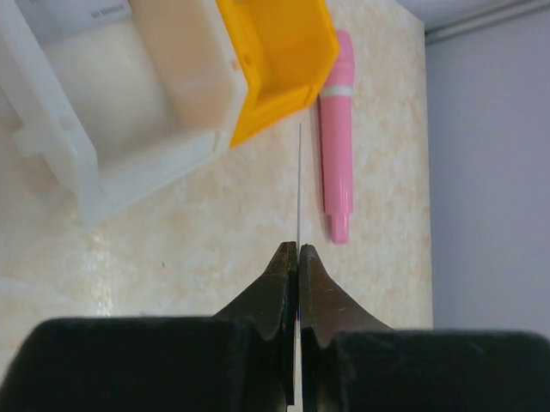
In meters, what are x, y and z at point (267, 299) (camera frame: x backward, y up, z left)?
(-0.087, -0.022, 0.002)

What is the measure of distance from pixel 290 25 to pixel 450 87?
18.04 inches

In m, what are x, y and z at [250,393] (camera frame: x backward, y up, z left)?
(-0.036, -0.018, 0.002)

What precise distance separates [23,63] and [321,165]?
0.312 m

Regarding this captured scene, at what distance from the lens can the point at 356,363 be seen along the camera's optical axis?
1.23 inches

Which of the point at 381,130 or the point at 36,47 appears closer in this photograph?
the point at 36,47

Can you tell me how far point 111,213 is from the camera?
23.0cm

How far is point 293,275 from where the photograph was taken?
0.348 feet

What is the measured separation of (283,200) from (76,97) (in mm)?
204

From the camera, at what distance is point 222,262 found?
331 millimetres

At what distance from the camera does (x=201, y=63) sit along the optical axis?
9.97 inches

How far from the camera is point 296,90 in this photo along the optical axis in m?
0.335

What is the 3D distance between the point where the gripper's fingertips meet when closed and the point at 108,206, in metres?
0.133

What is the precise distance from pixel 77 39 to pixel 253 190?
0.594 ft

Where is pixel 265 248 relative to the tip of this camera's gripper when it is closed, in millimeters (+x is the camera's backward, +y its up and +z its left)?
(-218, -22, 18)

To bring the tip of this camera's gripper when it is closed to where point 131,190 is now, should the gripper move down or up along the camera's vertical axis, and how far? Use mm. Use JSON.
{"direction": "up", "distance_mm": 29}

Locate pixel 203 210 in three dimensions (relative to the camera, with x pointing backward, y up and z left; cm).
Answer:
(-31.8, -0.4, 6.0)

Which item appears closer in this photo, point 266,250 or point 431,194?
point 266,250

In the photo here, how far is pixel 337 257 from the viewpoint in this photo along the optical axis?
1.477 feet

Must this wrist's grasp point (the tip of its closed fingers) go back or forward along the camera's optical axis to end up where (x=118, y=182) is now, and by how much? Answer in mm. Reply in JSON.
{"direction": "forward", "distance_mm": 76}

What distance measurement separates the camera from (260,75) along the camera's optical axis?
1.143 feet

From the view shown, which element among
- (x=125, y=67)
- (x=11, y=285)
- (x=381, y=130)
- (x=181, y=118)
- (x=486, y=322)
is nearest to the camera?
(x=11, y=285)

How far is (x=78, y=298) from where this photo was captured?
0.821ft

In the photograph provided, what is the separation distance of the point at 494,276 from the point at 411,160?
0.256m

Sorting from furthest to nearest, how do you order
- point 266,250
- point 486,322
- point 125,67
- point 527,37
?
point 486,322
point 527,37
point 266,250
point 125,67

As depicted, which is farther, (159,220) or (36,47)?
(159,220)

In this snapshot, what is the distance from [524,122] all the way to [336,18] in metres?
0.366
